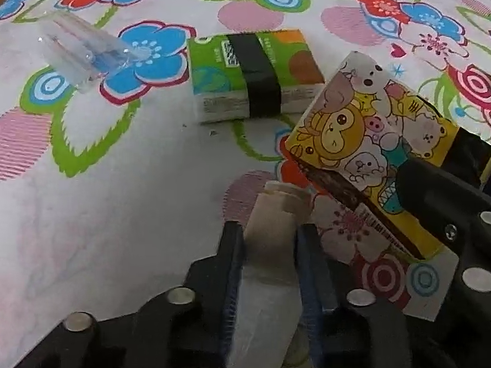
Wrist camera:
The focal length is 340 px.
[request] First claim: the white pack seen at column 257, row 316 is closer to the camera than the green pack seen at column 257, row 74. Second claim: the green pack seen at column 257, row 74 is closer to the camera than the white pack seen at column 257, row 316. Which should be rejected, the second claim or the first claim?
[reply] the second claim
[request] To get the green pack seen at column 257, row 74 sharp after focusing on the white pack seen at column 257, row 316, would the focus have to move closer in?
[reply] no
